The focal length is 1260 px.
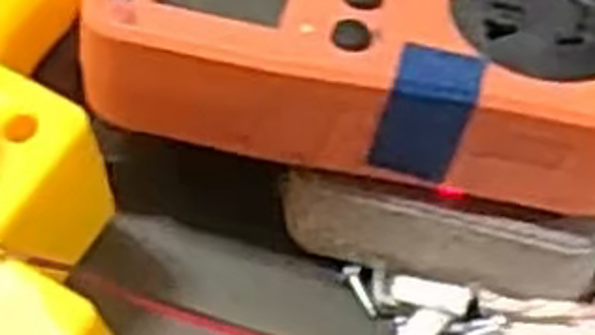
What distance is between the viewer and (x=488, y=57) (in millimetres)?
270

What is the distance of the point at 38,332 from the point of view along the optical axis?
24.3 cm

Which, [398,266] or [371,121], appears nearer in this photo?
[371,121]

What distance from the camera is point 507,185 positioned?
28.1cm

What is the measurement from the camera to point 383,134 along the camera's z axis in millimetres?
275

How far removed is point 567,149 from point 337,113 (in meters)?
0.049

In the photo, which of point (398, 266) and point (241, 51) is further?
point (398, 266)

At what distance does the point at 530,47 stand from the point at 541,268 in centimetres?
5.3

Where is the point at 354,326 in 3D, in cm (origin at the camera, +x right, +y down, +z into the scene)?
(1.4, 3.8, 30.2)

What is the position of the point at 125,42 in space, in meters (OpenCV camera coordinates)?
(-0.037, -0.027, 0.269)

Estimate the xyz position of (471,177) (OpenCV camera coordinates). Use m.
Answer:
(0.038, 0.002, 0.282)

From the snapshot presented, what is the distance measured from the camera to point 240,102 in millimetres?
275

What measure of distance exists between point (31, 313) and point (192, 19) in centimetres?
7.3

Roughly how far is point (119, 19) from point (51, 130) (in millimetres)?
28

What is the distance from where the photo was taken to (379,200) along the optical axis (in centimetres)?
29.3

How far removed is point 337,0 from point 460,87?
34mm

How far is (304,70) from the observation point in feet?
0.877

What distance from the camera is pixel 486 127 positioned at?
0.271 meters

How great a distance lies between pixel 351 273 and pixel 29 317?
0.093m

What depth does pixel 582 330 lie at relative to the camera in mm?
296
